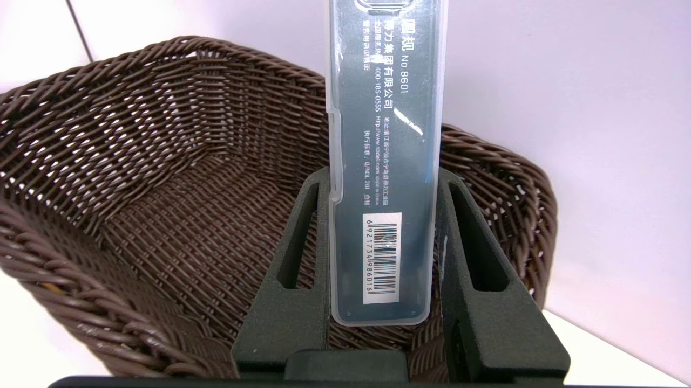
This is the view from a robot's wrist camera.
Please tell me the depth of the dark brown basket at pixel (162, 216) as seen from the camera. Give it in centimeters. 26.7 cm
Work out how far point (620, 302) is from the camera's viewpoint. Give it in centimeters. 23.0 cm
How big is the depth gap between point (489, 123) and point (302, 317)? Give it in centimeters. 12.0 cm
What's the distance to point (651, 158) from the camera position? Give it in centimeters. 17.8 cm
Do you think point (199, 122) or point (69, 138) is closer to the camera? point (69, 138)
Estimate the real-world distance between the dark brown basket at pixel (162, 216) and point (69, 138). Give it in centimeters. 7.8 cm
What is the depth value of point (551, 253)? Give it in centimeters. 15.7 cm
